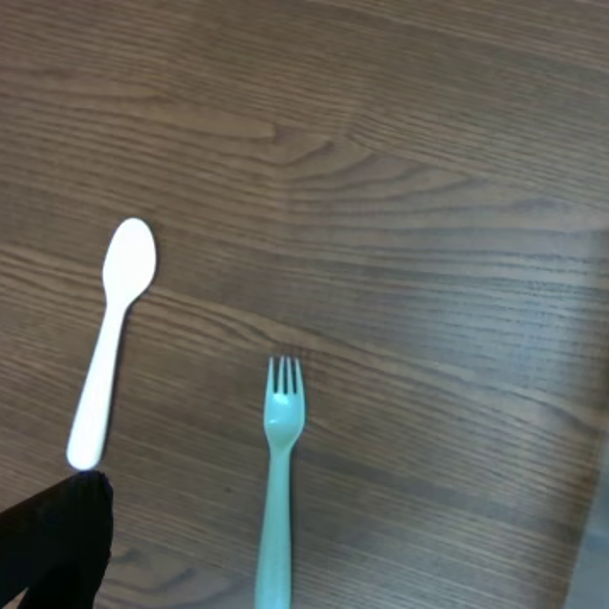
| required lateral move for the white spoon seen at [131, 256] | left |
| required lateral move for the pale utensil seen at [285, 398] | left |
| TCP to the white spoon along tool axis (centimetres) | 25 |
